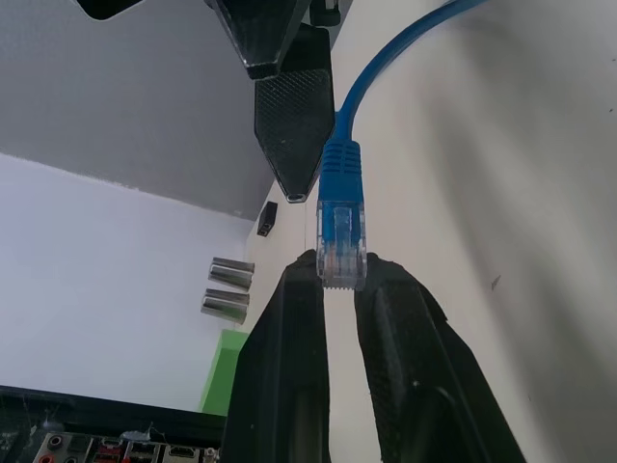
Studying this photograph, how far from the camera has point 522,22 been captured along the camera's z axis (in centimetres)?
18.5

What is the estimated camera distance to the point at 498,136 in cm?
18.0

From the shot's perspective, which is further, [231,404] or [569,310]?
[569,310]

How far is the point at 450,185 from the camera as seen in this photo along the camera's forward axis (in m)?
0.207

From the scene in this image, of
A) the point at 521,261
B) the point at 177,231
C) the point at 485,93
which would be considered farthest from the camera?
the point at 177,231

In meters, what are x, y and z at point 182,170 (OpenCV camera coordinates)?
(-0.261, -0.131, 0.782)

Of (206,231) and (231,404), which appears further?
(206,231)

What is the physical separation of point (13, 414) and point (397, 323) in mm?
272

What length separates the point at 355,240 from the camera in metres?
0.083

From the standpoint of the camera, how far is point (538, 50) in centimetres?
17.0

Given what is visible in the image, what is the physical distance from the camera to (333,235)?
82 mm

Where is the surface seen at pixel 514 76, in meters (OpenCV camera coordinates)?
(0.098, -0.075, 0.180)

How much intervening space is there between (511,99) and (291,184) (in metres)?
0.123

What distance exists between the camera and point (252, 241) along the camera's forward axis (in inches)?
31.43

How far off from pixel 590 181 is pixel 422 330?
0.106m

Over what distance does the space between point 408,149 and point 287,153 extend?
0.163 meters

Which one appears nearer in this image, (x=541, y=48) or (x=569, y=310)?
(x=569, y=310)

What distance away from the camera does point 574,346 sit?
12.1cm

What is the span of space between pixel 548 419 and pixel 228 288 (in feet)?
2.060

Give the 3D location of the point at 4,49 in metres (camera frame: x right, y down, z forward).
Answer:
(-0.495, -0.299, 0.609)

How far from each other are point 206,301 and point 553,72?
1.973 ft

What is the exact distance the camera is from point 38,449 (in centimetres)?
21.7

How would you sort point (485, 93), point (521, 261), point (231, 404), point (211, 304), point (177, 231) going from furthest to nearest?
point (177, 231), point (211, 304), point (485, 93), point (521, 261), point (231, 404)
